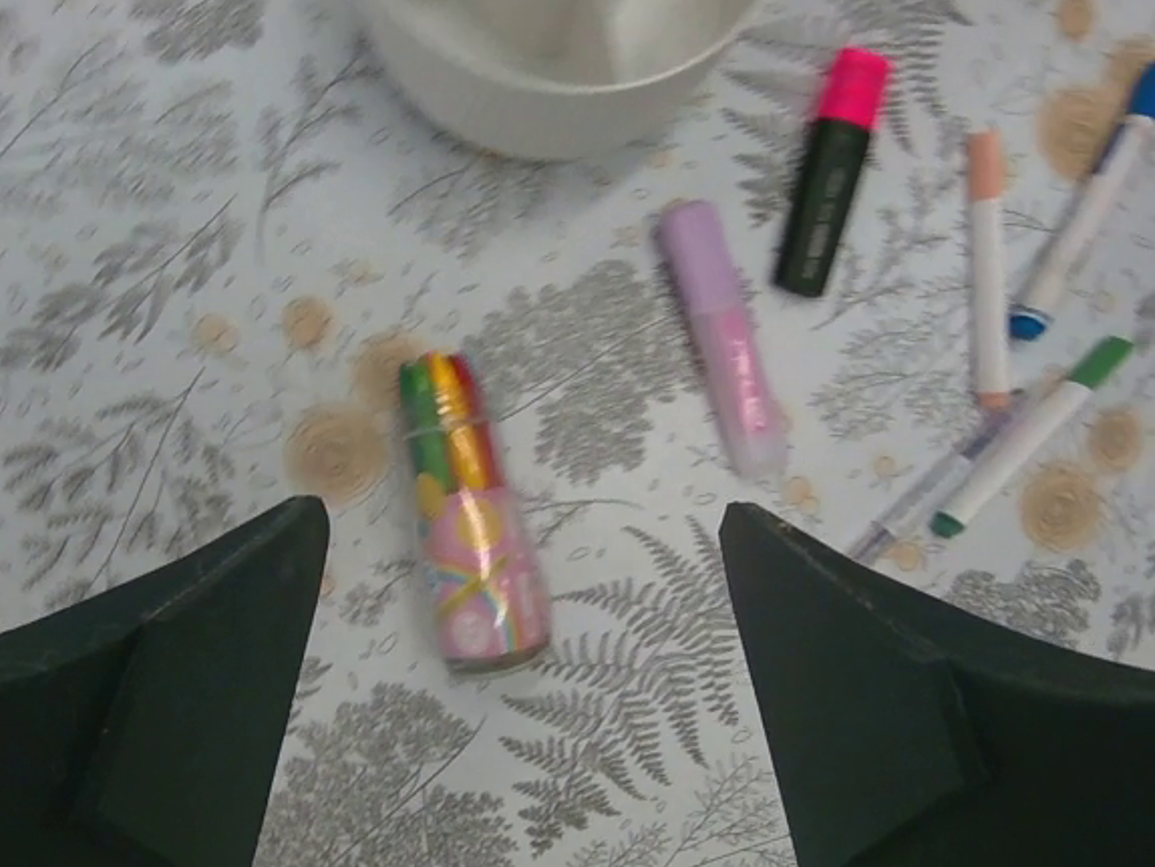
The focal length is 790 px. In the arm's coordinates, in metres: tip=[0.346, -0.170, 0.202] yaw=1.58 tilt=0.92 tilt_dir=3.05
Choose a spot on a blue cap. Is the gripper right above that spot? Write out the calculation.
Blue cap: at (1151, 97)
Where the gripper would land: (478, 484)
Offset right in the picture ≈ 0.303 m
Offset up in the picture ≈ 0.173 m
Picture right, in the arm's axes = (cos(yaw), sin(yaw)) = (cos(1.58), sin(1.58)) = (-0.009, 1.000)
Picture up, in the arm's axes = (-sin(yaw), cos(yaw)) = (-1.000, -0.009)
Move = offset right × picture right + offset up × picture up = 0.303 × (-0.009, 1.000) + 0.173 × (-1.000, -0.009) = (-0.176, 0.301) m
Goal = tip + move = (0.346, -0.170) + (-0.176, 0.301) = (0.170, 0.131) m
Distance to move = √((-0.176)² + 0.301²) = 0.349 m
Lined up (within 0.02 m)? 0.349 ≥ 0.02, so no
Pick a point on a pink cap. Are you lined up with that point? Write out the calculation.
Pink cap: at (856, 81)
Where the gripper would land: (478, 484)
Offset right in the picture ≈ 0.159 m
Offset up in the picture ≈ 0.170 m
Picture right, in the arm's axes = (cos(yaw), sin(yaw)) = (cos(1.58), sin(1.58)) = (-0.009, 1.000)
Picture up, in the arm's axes = (-sin(yaw), cos(yaw)) = (-1.000, -0.009)
Move = offset right × picture right + offset up × picture up = 0.159 × (-0.009, 1.000) + 0.170 × (-1.000, -0.009) = (-0.171, 0.157) m
Goal = tip + move = (0.346, -0.170) + (-0.171, 0.157) = (0.175, -0.013) m
Distance to move = √((-0.171)² + 0.157²) = 0.232 m
Lined up (within 0.02 m)? 0.232 ≥ 0.02, so no
